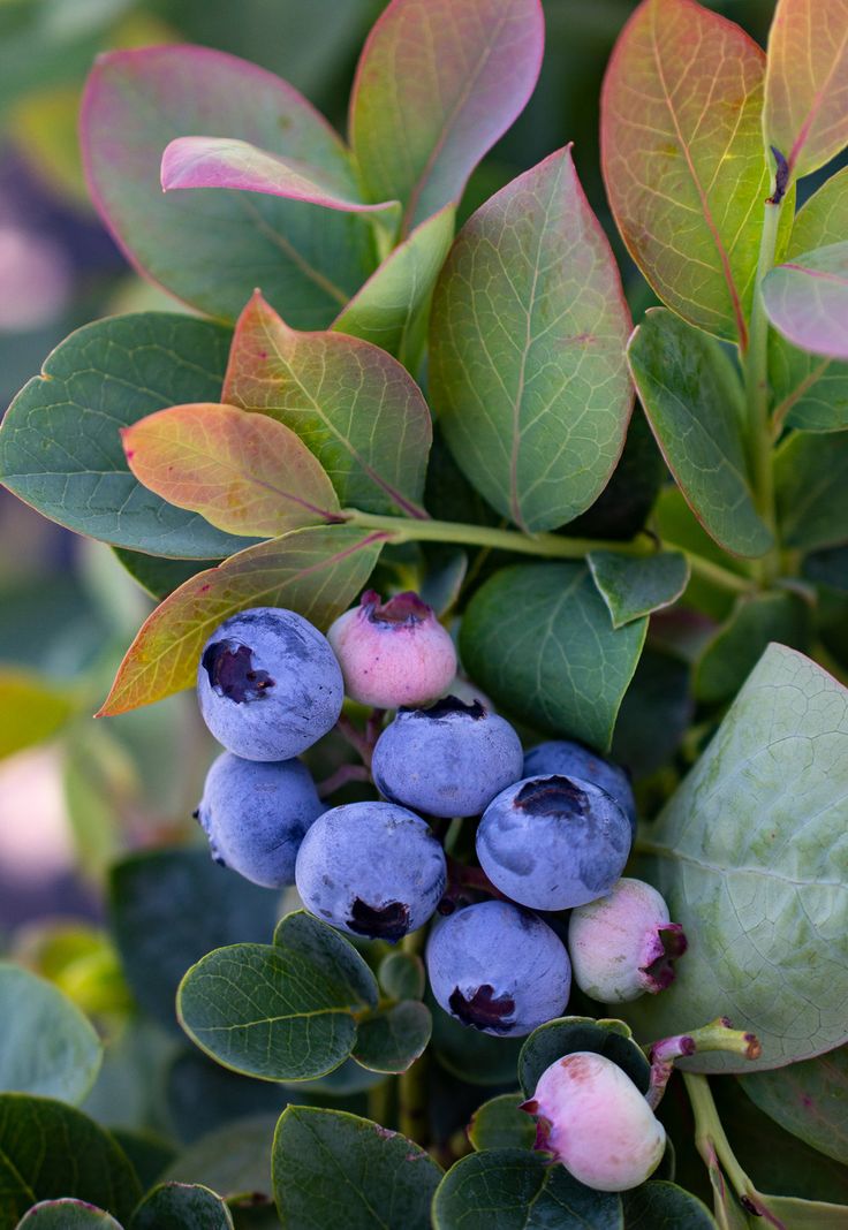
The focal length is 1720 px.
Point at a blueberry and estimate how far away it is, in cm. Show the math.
Position in the image: (269, 684)
Edge pixels: (255, 607), (282, 759)
Size in the image = sqrt((282 - 255)**2 + (759 - 607)**2) = 154 px
True size ~ 1.6 cm
Depth = focal length * true size / size in the image = 1720 * 1.6 / 154 = 17.9 cm
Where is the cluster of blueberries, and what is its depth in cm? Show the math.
Position in the image: (426, 784)
Edge pixels: (204, 648), (659, 988)
Size in the image = sqrt((659 - 204)**2 + (988 - 648)**2) = 568 px
True size ~ 5.8 cm
Depth = focal length * true size / size in the image = 1720 * 5.8 / 568 = 17.6 cm
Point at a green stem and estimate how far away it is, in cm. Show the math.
Position in the image: (537, 541)
Edge pixels: (345, 516), (747, 582)
Size in the image = sqrt((747 - 345)**2 + (582 - 516)**2) = 407 px
True size ~ 4.7 cm
Depth = focal length * true size / size in the image = 1720 * 4.7 / 407 = 19.9 cm
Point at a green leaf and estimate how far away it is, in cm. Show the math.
Position in the image: (534, 350)
Edge pixels: (529, 169), (537, 528)
Size in the image = sqrt((537 - 529)**2 + (528 - 169)**2) = 359 px
True size ~ 3.8 cm
Depth = focal length * true size / size in the image = 1720 * 3.8 / 359 = 18.2 cm
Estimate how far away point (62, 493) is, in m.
0.18
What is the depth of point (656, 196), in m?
0.18
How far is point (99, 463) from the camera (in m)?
0.19
